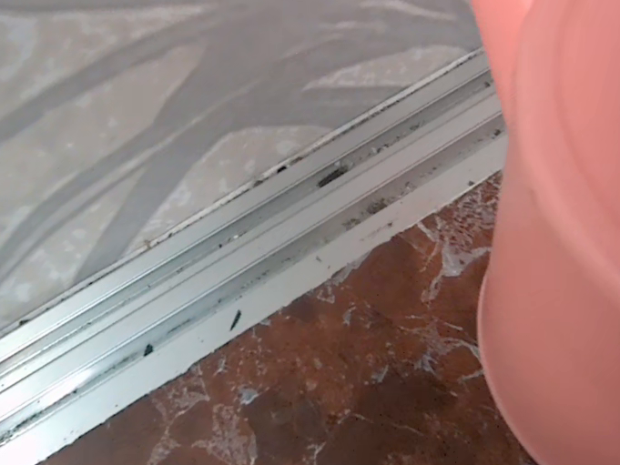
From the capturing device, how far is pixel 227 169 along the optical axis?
28.3 centimetres

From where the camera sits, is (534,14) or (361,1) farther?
(361,1)

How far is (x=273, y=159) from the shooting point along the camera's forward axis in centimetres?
29.2

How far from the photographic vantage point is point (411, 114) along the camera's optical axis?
28.5 cm

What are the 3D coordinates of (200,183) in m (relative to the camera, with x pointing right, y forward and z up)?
(-0.050, 0.282, 0.023)

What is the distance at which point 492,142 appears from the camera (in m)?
0.252

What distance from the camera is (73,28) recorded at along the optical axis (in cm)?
19.6

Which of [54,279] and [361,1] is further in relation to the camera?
[54,279]

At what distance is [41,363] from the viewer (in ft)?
0.831

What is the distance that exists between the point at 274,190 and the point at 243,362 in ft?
0.303

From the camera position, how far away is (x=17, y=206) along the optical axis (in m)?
0.242

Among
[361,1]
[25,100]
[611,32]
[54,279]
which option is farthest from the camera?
[54,279]

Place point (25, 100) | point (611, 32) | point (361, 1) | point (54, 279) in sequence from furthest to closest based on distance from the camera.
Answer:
1. point (54, 279)
2. point (361, 1)
3. point (25, 100)
4. point (611, 32)

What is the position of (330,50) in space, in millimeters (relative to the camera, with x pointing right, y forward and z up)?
(9, 257, 75)

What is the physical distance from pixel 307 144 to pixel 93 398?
5.46 inches

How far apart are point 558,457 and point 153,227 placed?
0.193 metres

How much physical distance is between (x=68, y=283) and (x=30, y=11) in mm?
137

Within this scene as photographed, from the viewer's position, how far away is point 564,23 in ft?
0.329

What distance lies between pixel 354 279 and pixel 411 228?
1.06 inches

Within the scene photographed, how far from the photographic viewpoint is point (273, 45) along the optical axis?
0.790 feet

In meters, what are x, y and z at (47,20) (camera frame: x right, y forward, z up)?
(-0.083, 0.190, 0.064)

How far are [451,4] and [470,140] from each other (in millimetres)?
61

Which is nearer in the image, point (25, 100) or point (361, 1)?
point (25, 100)
